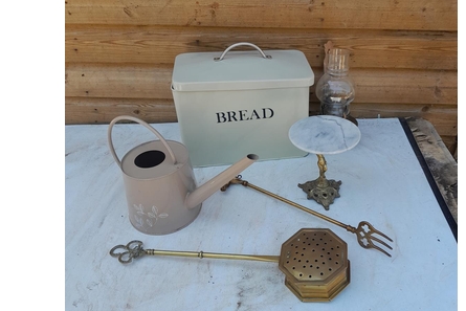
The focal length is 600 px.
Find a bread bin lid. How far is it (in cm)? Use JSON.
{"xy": [241, 70], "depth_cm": 143.8}
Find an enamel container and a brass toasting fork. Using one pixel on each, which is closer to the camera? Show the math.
Enamel container: pixel (240, 103), depth: about 143.1 cm
Brass toasting fork: pixel (359, 231), depth: about 127.9 cm
Depths: 127.9 < 143.1
Closer: brass toasting fork
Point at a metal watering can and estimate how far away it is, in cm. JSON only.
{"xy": [164, 182], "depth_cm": 122.9}
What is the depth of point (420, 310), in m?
1.143
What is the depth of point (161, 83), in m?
1.671
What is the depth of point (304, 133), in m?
1.336
